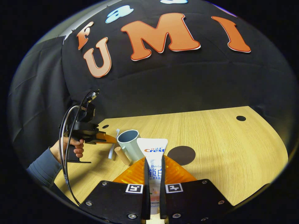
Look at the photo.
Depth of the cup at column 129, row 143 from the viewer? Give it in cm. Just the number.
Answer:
27.5
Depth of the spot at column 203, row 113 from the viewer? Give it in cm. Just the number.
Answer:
48.3
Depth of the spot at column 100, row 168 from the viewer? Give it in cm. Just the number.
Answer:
28.9
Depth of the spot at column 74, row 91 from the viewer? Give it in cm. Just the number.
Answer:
75.1
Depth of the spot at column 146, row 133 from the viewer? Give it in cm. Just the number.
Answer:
46.0
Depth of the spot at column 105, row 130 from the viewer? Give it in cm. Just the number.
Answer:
61.5
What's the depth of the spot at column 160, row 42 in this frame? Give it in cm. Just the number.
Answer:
37.7
